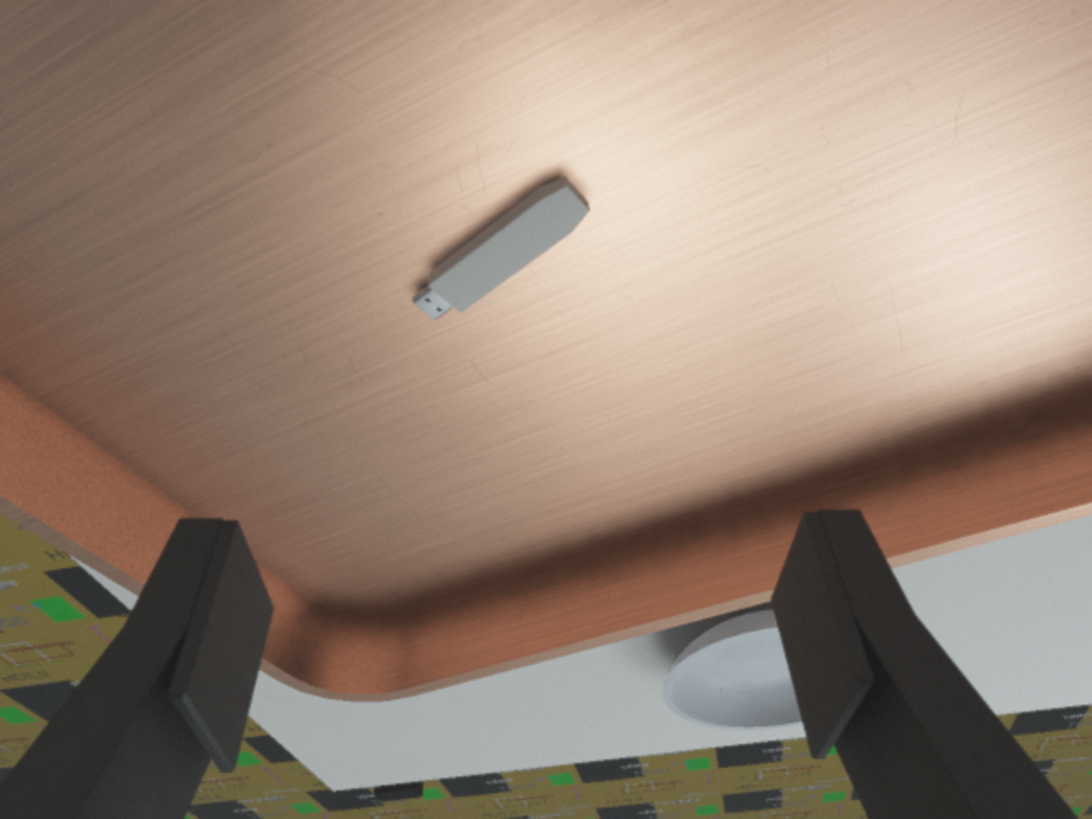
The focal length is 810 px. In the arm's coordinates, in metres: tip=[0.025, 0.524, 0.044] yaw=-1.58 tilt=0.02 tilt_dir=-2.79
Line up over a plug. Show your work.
Plug: pixel (504, 248)
Going straight down, the gripper lands at: (519, 254)
Error right in the image ≈ -0.003 m
Error up in the image ≈ 0.001 m
Image right, in the arm's axes = (cos(yaw), sin(yaw)) = (cos(-1.58), sin(-1.58)) = (-0.009, -1.000)
Image up, in the arm's axes = (-sin(yaw), cos(yaw)) = (1.000, -0.009)
Move = error right × image right + error up × image up = -0.003 × (-0.009, -1.000) + 0.001 × (1.000, -0.009) = (0.001, 0.003) m
Goal = tip + move = (0.025, 0.524) + (0.001, 0.003) = (0.026, 0.527) m
Length of the move = √(0.001² + 0.003²) = 0.003 m
Lined up to begin with (within 0.02 m)? 0.003 < 0.02, so yes
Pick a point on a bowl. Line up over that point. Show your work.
Bowl: pixel (734, 678)
Going straight down, the gripper lands at: (519, 254)
Error right in the image ≈ 0.087 m
Error up in the image ≈ -0.214 m
Image right, in the arm's axes = (cos(yaw), sin(yaw)) = (cos(-1.58), sin(-1.58)) = (-0.009, -1.000)
Image up, in the arm's axes = (-sin(yaw), cos(yaw)) = (1.000, -0.009)
Move = error right × image right + error up × image up = 0.087 × (-0.009, -1.000) + (-0.214) × (1.000, -0.009) = (-0.215, -0.085) m
Goal = tip + move = (0.025, 0.524) + (-0.215, -0.085) = (-0.190, 0.439) m
Length of the move = √((-0.215)² + (-0.085)²) = 0.231 m
Lined up to begin with (within 0.02 m)? 0.231 ≥ 0.02, so no
